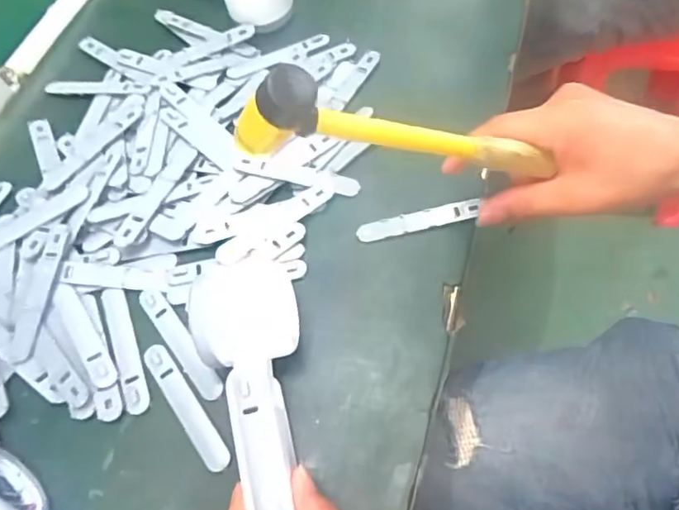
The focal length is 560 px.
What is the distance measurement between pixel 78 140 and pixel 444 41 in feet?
1.056

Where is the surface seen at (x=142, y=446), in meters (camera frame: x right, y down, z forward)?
(-0.117, 0.117, 0.357)

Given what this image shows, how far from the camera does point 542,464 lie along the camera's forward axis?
405 mm

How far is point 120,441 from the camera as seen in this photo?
0.360 meters

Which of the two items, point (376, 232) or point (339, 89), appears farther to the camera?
point (339, 89)

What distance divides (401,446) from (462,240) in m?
0.147

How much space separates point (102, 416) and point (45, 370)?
52 millimetres

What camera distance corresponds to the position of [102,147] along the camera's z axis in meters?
0.456

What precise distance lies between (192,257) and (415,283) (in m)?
0.158

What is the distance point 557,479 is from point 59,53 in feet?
1.812

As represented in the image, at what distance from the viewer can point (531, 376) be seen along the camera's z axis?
438 mm

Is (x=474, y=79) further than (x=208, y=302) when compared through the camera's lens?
Yes

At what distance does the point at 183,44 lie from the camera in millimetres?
521

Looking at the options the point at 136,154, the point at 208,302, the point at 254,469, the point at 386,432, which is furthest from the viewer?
the point at 136,154

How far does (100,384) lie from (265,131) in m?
0.207

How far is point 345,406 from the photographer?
1.142 ft

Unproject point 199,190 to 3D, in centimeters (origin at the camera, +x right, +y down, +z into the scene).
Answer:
(-10.1, -4.7, 43.0)

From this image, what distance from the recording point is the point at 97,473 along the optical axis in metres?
0.353

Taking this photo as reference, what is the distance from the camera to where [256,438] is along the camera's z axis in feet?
1.012

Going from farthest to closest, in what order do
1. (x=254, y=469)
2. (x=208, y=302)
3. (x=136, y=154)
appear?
(x=136, y=154), (x=208, y=302), (x=254, y=469)

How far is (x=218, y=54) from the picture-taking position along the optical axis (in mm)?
504

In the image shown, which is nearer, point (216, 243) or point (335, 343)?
point (335, 343)

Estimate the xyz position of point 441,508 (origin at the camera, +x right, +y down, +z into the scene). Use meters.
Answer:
(0.079, 0.193, 0.420)
